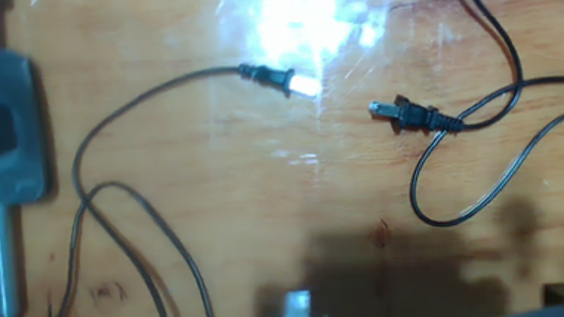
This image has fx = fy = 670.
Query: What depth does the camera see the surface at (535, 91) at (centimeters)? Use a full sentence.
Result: The surface at (535, 91) lies at roughly 41.7 centimeters from the camera.
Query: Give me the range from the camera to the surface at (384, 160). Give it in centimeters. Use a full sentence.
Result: The distance from the camera to the surface at (384, 160) is 42.5 centimeters.
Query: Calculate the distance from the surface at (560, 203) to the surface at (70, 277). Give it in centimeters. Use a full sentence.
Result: The Euclidean distance from the surface at (560, 203) to the surface at (70, 277) measures 31.7 centimeters.
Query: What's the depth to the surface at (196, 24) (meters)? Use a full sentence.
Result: Along the camera's viewing axis, the surface at (196, 24) is 0.424 meters out.
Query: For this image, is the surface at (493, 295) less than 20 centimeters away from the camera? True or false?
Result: false
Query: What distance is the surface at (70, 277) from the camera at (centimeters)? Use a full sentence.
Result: The surface at (70, 277) lies at roughly 43.9 centimeters from the camera.
